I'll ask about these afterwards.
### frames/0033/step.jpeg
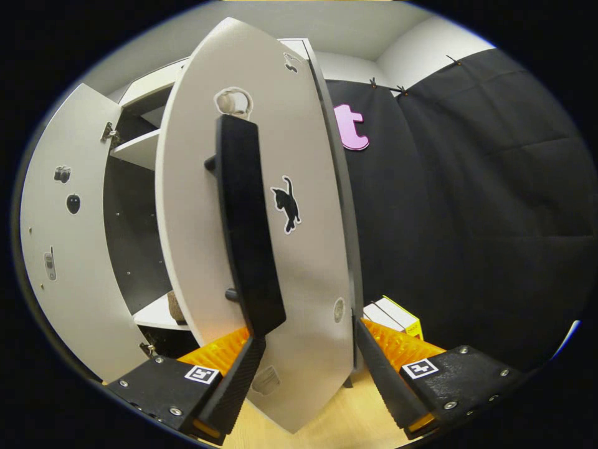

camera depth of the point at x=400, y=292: 80.7 cm
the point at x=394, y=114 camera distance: 86.4 cm
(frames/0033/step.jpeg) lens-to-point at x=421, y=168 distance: 84.9 cm
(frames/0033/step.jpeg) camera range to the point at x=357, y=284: 30.8 cm
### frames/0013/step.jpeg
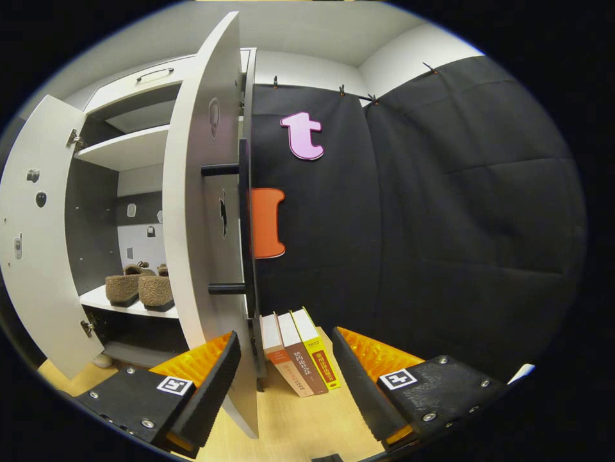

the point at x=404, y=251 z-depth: 90.7 cm
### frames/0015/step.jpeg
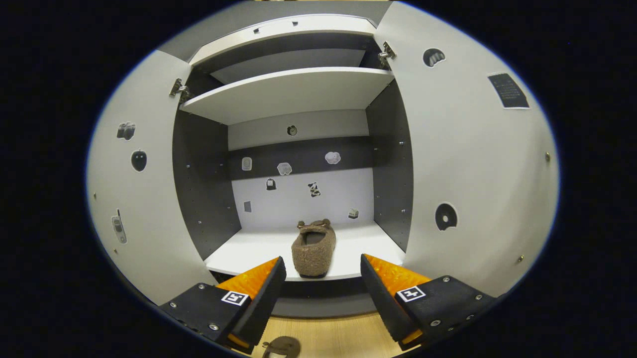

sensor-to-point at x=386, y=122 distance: 36.0 cm
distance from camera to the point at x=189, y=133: 30.0 cm
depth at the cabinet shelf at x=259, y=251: 39.2 cm
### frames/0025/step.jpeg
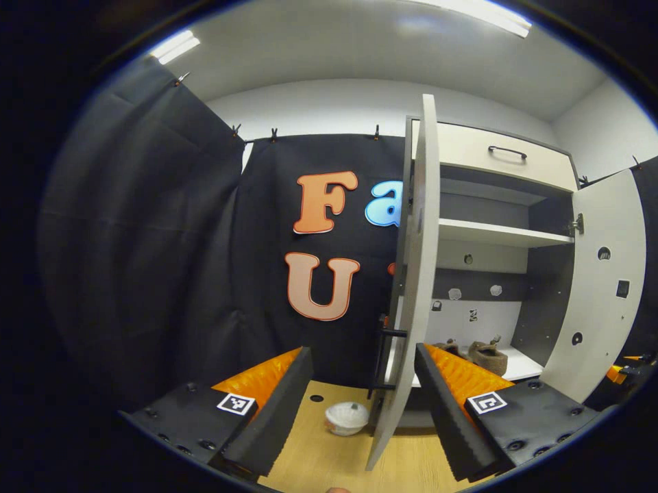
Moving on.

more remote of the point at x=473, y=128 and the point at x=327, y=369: the point at x=327, y=369
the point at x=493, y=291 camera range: 62.4 cm
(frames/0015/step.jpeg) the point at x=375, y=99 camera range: 39.1 cm
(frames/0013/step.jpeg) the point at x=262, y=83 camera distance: 83.0 cm
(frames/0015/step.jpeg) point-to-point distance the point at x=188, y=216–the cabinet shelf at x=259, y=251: 22.5 cm
